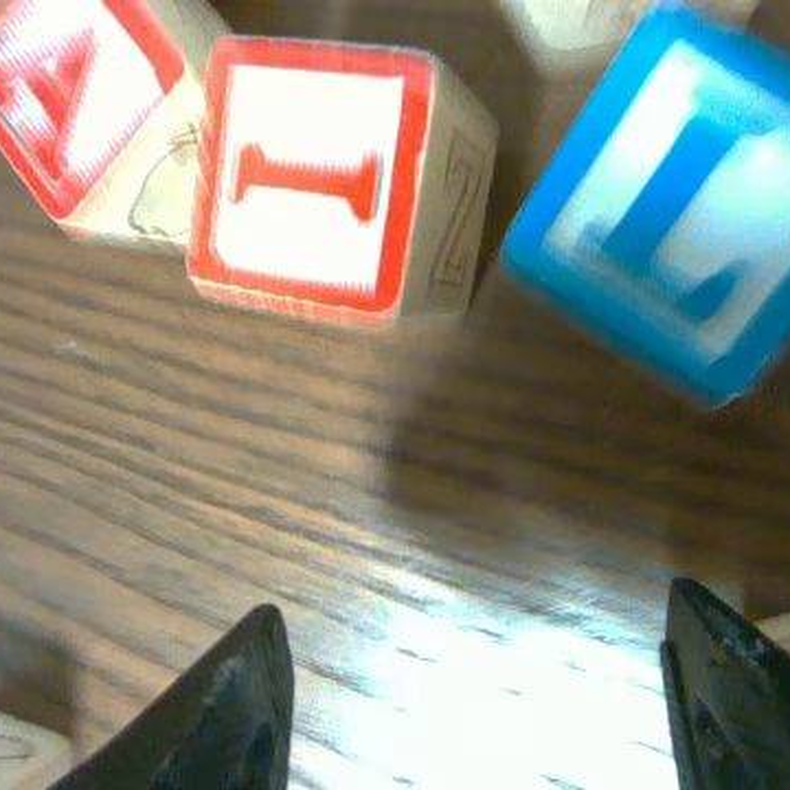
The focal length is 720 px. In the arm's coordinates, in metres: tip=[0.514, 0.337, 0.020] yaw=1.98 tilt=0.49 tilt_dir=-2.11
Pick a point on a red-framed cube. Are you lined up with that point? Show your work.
Red-framed cube: pixel (80, 69)
Spot straight below the gripper: (492, 604)
Gap right in the image ≈ -0.047 m
Gap up in the image ≈ 0.077 m
Image right, in the arm's axes = (cos(yaw), sin(yaw)) = (cos(1.98), sin(1.98)) = (-0.398, 0.917)
Image up, in the arm's axes = (-sin(yaw), cos(yaw)) = (-0.917, -0.398)
Move = gap right × image right + gap up × image up = -0.047 × (-0.398, 0.917) + 0.077 × (-0.917, -0.398) = (-0.052, -0.074) m
New position = tip + move = (0.514, 0.337) + (-0.052, -0.074) = (0.462, 0.263) m
Length of the move = √((-0.052)² + (-0.074)²) = 0.090 m
Lined up (within 0.02 m)? 0.090 ≥ 0.02, so no
